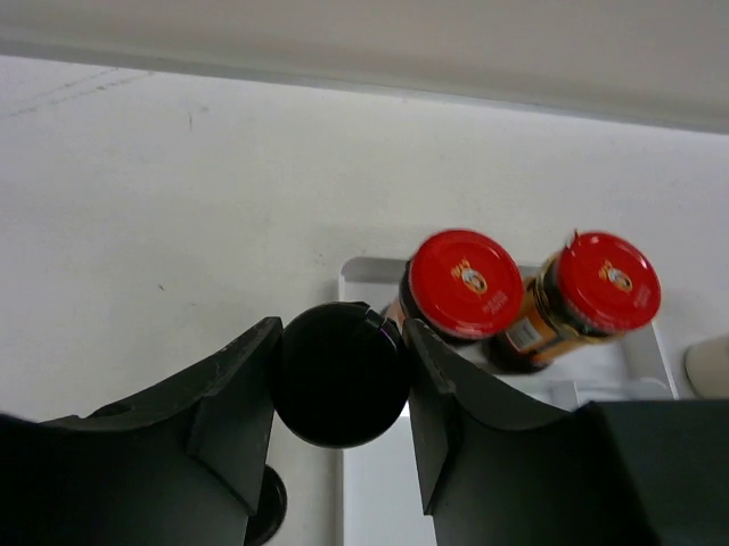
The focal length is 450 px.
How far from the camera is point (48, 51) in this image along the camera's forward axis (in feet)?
1.48

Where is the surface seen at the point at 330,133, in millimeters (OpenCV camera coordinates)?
(-26, -150, 455)

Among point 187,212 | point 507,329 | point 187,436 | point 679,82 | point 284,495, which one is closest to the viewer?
point 187,436

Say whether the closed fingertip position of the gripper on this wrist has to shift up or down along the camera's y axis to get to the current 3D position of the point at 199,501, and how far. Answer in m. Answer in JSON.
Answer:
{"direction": "down", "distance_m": 0.022}

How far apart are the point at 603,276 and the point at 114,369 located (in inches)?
13.45

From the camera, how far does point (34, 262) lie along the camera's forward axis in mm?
353

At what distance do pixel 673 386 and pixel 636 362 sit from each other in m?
0.04

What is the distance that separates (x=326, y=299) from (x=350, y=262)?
0.04 m

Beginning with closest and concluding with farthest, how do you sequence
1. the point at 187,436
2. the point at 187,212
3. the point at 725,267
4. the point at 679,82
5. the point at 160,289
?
the point at 187,436 → the point at 160,289 → the point at 187,212 → the point at 725,267 → the point at 679,82

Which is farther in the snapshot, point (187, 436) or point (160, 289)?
point (160, 289)

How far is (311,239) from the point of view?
0.40 metres

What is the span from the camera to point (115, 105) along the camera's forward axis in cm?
43.0

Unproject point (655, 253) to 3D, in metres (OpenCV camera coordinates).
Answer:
(0.311, -0.027, 0.456)

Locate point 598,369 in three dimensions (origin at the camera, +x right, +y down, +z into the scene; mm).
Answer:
(213, 79, 388)

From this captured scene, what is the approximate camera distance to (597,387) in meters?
0.37

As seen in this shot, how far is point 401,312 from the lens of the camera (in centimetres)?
28.2

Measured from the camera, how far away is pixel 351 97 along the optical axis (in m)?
0.48

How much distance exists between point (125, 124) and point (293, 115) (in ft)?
0.53

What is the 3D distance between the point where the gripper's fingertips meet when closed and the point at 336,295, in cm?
21.9

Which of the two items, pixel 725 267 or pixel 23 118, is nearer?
pixel 23 118

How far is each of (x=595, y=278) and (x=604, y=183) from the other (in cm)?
28.0

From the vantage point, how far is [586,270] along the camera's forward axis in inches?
10.37

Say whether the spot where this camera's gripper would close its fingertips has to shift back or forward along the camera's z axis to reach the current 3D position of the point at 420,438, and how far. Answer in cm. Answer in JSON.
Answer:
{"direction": "back", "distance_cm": 3.9}

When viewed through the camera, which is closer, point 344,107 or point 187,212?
point 187,212

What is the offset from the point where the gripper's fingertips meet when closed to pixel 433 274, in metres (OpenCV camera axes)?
(0.048, -0.019, 0.097)

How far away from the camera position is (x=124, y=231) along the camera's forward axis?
14.79 inches

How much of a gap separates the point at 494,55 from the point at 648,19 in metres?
0.15
